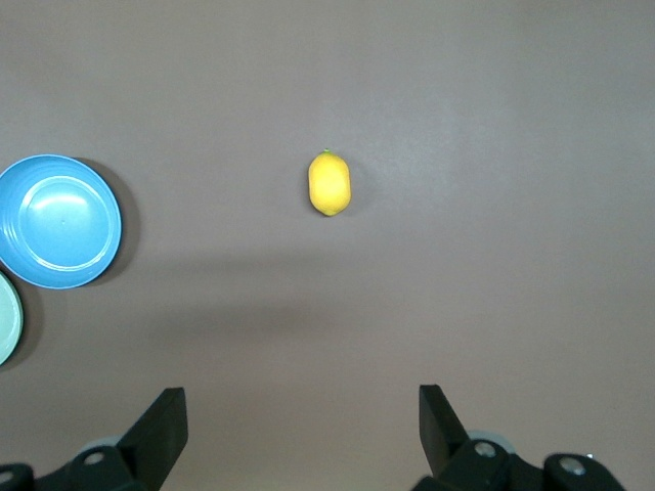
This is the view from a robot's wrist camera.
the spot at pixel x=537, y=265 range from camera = 60 cm
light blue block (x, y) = not visible
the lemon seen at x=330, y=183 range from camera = 54 cm
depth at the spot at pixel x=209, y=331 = 62 cm
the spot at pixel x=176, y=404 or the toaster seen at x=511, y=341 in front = not in frame
